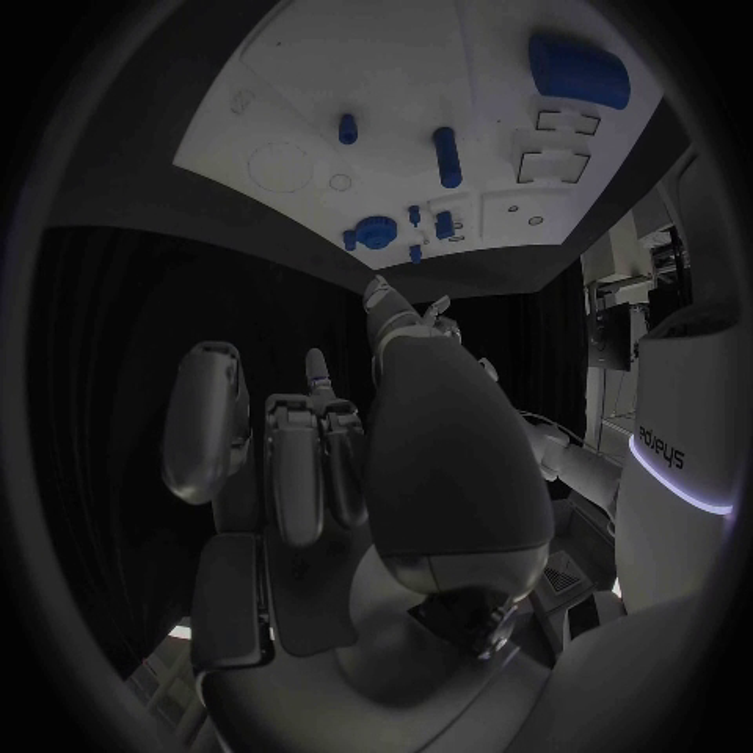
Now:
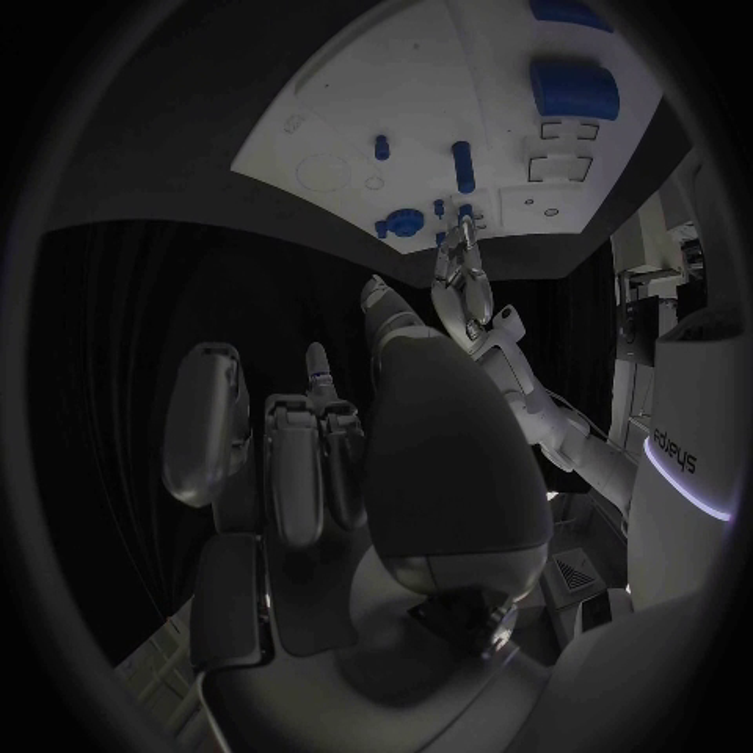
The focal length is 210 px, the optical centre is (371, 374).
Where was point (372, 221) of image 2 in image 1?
[339, 231]
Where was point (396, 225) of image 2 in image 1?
[366, 234]
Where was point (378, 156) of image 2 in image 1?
[343, 138]
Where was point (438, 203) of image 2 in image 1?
[413, 209]
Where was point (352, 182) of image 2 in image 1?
[314, 181]
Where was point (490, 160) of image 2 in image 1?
[475, 157]
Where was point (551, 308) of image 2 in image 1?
[523, 322]
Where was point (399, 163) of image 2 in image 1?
[369, 155]
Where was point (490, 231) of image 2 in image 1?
[468, 243]
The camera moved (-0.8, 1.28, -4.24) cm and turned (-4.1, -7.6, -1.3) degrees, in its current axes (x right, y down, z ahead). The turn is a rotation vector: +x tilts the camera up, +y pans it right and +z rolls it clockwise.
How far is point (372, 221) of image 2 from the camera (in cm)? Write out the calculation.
Match in image 1: (339, 231)
Lens distortion: too large to triangulate
Depth ≈ 31.3 cm
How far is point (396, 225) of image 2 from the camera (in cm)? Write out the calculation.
Match in image 1: (366, 234)
Lens distortion: too large to triangulate
Depth ≈ 30.1 cm
